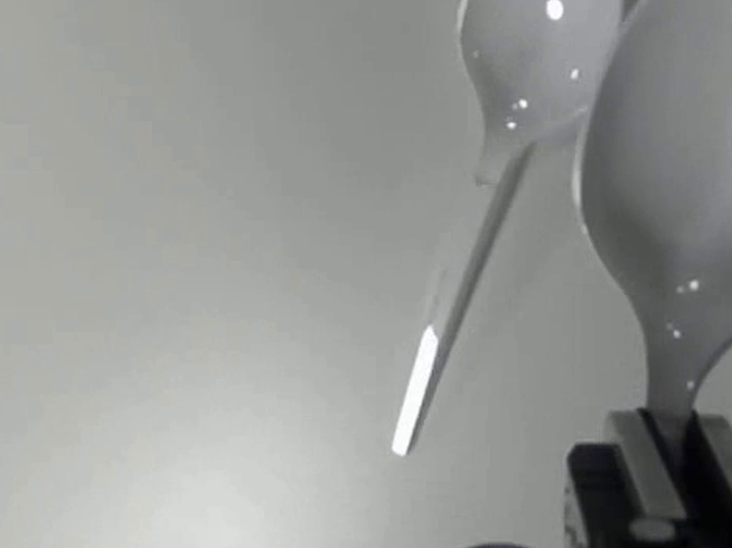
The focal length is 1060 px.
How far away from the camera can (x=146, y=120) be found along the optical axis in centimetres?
30.0

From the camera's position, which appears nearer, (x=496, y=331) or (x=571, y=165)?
(x=571, y=165)

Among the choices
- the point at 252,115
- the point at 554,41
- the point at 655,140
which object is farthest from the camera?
the point at 252,115

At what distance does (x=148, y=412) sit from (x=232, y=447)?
0.097 feet

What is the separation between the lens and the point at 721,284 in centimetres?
16.4

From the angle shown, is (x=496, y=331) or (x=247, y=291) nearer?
(x=496, y=331)

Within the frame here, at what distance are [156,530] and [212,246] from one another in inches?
4.55

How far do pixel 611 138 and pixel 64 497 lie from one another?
10.74 inches

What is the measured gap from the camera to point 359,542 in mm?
338

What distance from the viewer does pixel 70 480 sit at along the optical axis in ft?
1.216

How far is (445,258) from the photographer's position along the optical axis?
285 mm

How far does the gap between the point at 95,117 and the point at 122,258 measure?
0.139 feet

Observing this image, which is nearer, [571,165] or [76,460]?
[571,165]

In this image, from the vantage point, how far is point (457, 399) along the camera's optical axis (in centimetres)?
30.2

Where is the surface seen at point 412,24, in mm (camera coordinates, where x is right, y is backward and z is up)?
(12, -262, 60)

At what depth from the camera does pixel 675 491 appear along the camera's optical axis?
13.4cm

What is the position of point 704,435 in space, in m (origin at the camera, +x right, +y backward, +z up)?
(0.050, -0.150, -0.024)

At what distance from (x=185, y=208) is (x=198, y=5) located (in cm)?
5.7

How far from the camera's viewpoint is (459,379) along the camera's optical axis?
299 mm

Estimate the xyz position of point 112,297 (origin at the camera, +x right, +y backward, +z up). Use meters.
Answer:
(-0.076, -0.330, -0.008)

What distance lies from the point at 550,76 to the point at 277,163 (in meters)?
0.079

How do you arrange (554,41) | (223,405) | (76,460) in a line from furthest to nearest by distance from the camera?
(76,460) → (223,405) → (554,41)

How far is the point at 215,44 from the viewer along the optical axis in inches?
11.14
